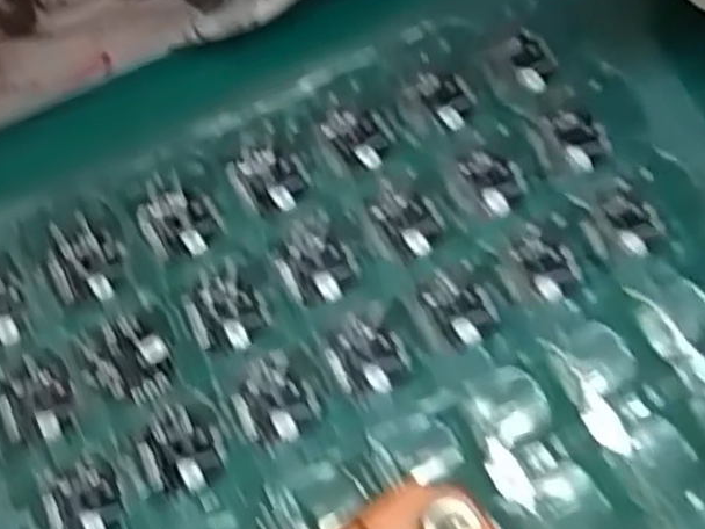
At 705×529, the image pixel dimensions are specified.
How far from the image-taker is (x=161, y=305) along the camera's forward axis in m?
0.27

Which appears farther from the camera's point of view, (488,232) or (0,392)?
(488,232)

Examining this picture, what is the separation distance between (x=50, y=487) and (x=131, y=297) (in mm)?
61

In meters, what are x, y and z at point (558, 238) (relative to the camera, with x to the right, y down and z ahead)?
(0.065, -0.008, 0.285)

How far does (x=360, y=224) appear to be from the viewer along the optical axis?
0.923 feet

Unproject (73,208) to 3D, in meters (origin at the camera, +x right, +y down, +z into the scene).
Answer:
(-0.088, -0.018, 0.277)

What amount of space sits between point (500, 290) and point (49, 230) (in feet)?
0.47

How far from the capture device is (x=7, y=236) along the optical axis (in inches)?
10.69

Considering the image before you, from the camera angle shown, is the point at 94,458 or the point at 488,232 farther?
the point at 488,232

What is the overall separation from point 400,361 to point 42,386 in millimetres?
109

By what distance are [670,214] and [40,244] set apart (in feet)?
0.64

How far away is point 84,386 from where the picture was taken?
0.26 meters

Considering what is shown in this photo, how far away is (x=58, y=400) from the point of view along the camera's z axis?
0.844ft

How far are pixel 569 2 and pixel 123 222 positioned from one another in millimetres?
161

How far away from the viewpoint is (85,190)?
0.28m

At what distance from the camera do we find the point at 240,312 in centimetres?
27.1

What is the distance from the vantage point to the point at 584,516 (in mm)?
271

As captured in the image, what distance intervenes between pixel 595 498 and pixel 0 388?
18.2 cm

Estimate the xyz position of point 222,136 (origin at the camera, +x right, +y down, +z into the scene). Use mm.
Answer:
(-42, -41, 285)

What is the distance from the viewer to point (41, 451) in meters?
0.25
